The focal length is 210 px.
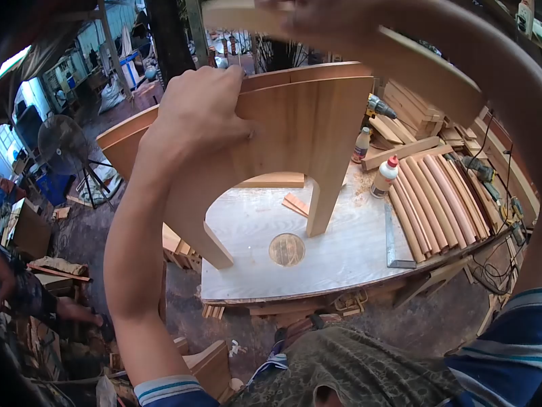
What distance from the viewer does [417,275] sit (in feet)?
3.507

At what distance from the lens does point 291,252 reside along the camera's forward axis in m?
0.657

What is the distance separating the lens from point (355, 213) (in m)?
0.709

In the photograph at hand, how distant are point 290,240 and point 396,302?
1106 mm

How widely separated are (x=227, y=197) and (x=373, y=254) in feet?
1.841

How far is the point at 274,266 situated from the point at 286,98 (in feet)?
1.687

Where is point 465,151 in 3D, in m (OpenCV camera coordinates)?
(1.190, -0.316, 0.833)

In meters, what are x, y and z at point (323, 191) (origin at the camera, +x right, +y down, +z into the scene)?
(0.117, -0.027, 0.453)

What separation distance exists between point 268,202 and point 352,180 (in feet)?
1.124

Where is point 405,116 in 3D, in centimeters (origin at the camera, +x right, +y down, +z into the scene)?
(70.9, -46.5, 87.6)

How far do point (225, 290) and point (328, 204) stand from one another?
0.398 meters

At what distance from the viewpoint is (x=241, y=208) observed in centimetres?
75.9

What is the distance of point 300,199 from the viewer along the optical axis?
73.8cm

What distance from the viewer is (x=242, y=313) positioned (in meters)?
1.291

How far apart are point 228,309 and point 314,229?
1067 millimetres

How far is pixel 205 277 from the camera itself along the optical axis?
62.0cm

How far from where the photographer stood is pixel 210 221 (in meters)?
0.733

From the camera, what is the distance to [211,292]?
596mm
